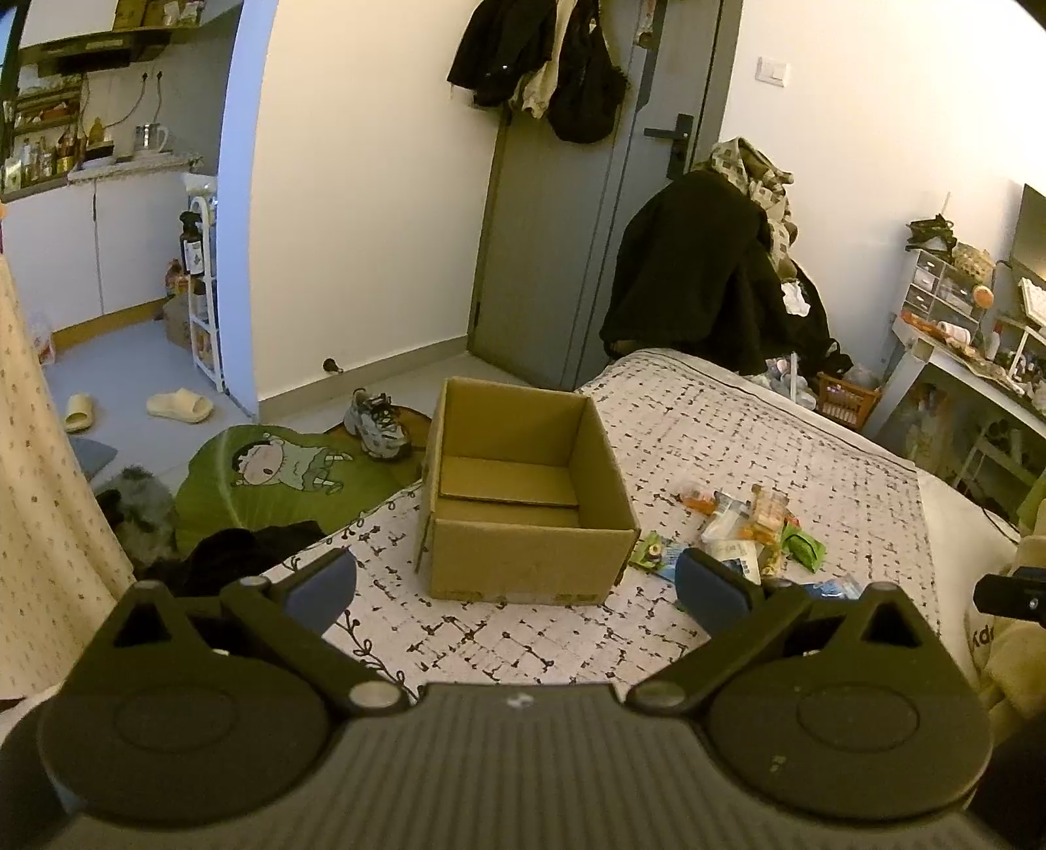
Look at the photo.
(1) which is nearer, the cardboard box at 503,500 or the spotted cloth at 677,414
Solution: cardboard box
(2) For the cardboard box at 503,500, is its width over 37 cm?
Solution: no
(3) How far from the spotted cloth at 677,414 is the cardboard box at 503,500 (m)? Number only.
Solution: 0.338
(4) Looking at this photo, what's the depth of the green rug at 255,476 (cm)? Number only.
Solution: 104.8
